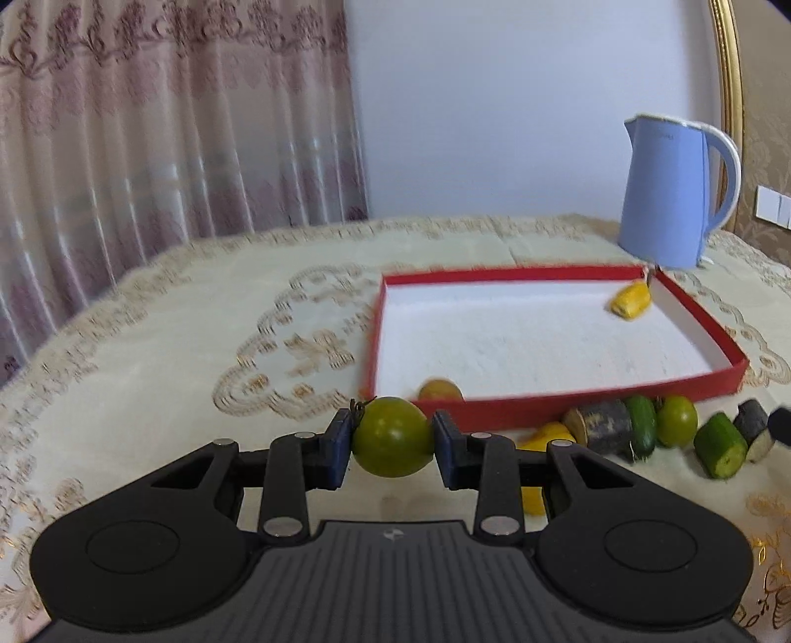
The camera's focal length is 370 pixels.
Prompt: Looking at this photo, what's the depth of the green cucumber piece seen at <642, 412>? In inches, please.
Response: 7.5 inches

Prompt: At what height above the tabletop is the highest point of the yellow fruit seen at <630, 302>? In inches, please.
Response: 1.2 inches

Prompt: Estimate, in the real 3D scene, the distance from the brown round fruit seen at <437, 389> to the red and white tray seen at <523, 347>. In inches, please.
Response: 4.4 inches

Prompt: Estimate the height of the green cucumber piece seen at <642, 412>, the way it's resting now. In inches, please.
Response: 1.2 inches

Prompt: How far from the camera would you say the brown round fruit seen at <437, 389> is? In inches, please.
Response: 9.1 inches

